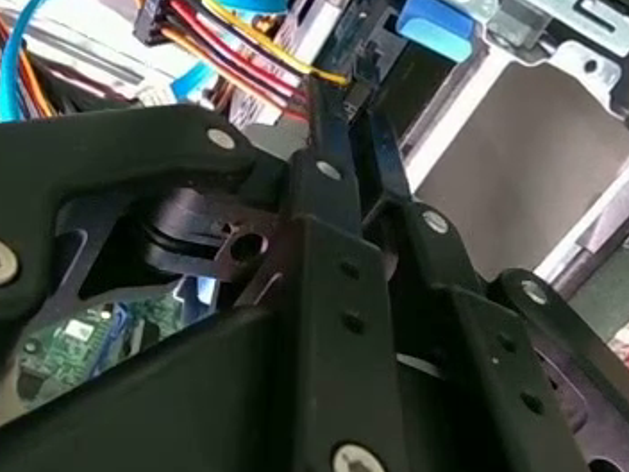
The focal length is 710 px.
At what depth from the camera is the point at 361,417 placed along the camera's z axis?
73mm

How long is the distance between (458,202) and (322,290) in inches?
8.11

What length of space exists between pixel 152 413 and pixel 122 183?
33 millimetres

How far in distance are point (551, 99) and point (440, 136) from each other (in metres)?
0.090

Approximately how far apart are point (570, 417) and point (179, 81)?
0.649ft

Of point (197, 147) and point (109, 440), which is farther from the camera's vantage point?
point (197, 147)

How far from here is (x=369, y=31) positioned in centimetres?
16.0

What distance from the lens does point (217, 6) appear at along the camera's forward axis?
152 mm

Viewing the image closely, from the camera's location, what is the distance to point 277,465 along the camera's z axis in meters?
0.068

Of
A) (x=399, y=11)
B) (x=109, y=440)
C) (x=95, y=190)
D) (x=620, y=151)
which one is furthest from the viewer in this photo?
(x=620, y=151)

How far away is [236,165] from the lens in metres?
0.107

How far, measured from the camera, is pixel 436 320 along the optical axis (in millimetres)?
104

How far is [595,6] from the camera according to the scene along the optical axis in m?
0.141

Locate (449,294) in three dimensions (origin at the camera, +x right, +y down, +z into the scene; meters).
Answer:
(0.020, 0.008, 0.105)

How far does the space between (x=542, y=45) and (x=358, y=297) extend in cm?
9.9

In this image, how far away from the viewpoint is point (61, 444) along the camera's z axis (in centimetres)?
6.3

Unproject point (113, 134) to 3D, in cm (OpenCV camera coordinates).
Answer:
(-2.8, -1.4, 9.6)

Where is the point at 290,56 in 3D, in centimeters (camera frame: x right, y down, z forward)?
(-0.5, -4.0, 15.4)

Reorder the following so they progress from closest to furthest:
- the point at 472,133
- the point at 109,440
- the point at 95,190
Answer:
the point at 109,440 < the point at 95,190 < the point at 472,133

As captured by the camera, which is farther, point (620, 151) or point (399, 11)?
point (620, 151)

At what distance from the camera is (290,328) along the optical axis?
8.2cm

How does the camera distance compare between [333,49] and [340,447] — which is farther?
[333,49]
